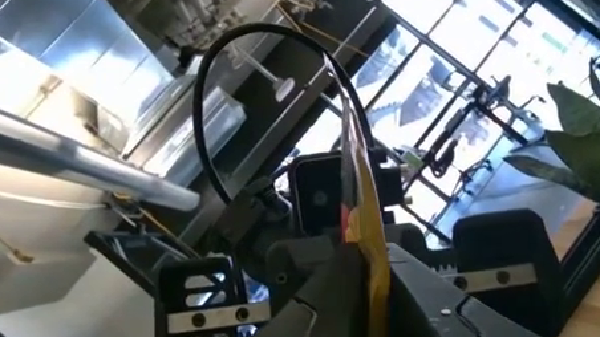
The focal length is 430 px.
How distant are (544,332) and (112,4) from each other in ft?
9.70

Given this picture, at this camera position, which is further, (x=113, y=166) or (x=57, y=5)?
(x=113, y=166)

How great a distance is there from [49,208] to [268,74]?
2201mm

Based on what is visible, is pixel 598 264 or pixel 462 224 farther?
pixel 598 264

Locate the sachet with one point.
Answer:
[363, 248]

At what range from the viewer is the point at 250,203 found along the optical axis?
296 millimetres

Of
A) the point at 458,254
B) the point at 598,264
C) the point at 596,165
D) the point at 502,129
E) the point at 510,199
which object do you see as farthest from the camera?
the point at 502,129

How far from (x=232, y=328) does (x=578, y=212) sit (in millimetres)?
734

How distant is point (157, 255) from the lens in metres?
2.43

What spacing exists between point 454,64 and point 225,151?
241.6 centimetres

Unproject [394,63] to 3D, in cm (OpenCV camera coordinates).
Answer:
(94.1, -103.8, 426.1)

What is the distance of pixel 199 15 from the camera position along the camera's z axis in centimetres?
338.6

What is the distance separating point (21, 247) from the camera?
3449 mm

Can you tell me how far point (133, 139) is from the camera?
3.48 metres

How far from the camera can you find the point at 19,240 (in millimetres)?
3391

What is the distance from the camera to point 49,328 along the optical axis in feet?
12.18

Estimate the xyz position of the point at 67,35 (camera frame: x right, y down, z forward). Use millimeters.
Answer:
(-1237, -708, 2442)

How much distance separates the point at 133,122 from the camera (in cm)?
336.0
